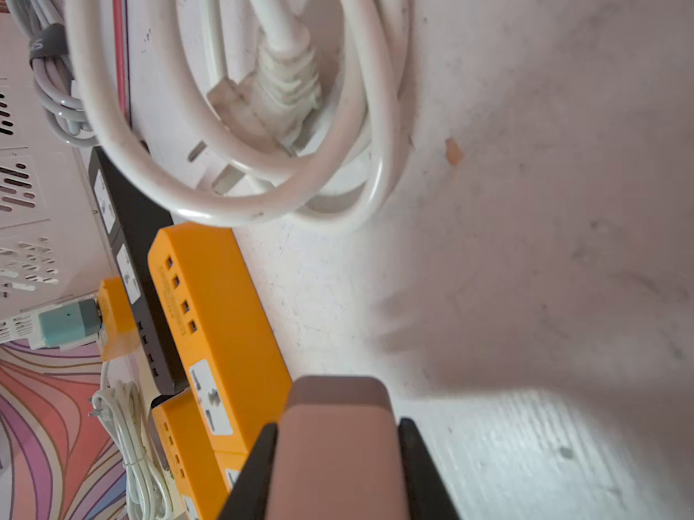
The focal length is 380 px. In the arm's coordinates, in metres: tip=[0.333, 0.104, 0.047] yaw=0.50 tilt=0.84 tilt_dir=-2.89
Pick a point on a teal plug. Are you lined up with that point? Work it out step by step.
Teal plug: pixel (69, 327)
Going straight down, the gripper lands at: (424, 378)
Error right in the image ≈ -0.348 m
Error up in the image ≈ -0.107 m, after correcting for the viewing angle (in raw pixels, the point is above the landing spot)
Image right, in the arm's axes = (cos(yaw), sin(yaw)) = (cos(0.50), sin(0.50)) = (0.878, 0.479)
Image up, in the arm's axes = (-sin(yaw), cos(yaw)) = (-0.479, 0.878)
Move = error right × image right + error up × image up = -0.348 × (0.878, 0.479) + (-0.107) × (-0.479, 0.878) = (-0.254, -0.261) m
New position = tip + move = (0.333, 0.104) + (-0.254, -0.261) = (0.079, -0.157) m
Length of the move = √((-0.254)² + (-0.261)²) = 0.364 m
Lined up (within 0.02 m)? 0.364 ≥ 0.02, so no
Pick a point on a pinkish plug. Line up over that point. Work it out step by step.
Pinkish plug: pixel (336, 464)
Going straight down, the gripper lands at: (424, 378)
Error right in the image ≈ 0.013 m, after correcting for the viewing angle (in raw pixels, the point is left of the landing spot)
Error up in the image ≈ 0.014 m, after correcting for the viewing angle (in raw pixels, the point is below the landing spot)
Image right, in the arm's axes = (cos(yaw), sin(yaw)) = (cos(0.50), sin(0.50)) = (0.878, 0.479)
Image up, in the arm's axes = (-sin(yaw), cos(yaw)) = (-0.479, 0.878)
Move = error right × image right + error up × image up = 0.013 × (0.878, 0.479) + 0.014 × (-0.479, 0.878) = (0.005, 0.019) m
New position = tip + move = (0.333, 0.104) + (0.005, 0.019) = (0.338, 0.123) m
Length of the move = √(0.005² + 0.019²) = 0.01965 m
Already lined up (within 0.02 m)? 0.01965 < 0.02, so yes
